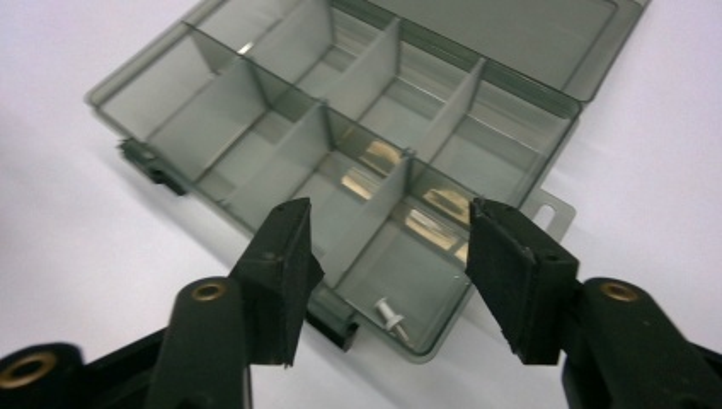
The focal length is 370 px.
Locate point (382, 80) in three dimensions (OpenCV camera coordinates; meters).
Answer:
(0.012, -0.070, 0.209)

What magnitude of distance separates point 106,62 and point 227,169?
127mm

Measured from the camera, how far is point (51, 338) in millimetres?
174

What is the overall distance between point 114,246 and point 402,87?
0.588 feet

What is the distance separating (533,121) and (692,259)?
9.8 cm

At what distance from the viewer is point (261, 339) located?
6.9 centimetres

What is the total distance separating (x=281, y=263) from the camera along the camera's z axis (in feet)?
0.22

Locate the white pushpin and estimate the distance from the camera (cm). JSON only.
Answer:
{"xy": [390, 312], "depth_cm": 16.5}

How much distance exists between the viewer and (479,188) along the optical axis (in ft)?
0.63

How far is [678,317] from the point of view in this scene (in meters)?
0.16

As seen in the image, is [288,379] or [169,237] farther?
[169,237]

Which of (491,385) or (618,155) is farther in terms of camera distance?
(618,155)

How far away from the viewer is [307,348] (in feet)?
0.54

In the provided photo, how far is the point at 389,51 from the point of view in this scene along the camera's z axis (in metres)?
0.20

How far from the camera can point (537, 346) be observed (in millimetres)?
72

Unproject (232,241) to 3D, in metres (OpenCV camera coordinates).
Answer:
(-0.065, 0.019, 0.188)

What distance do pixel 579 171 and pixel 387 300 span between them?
0.12m
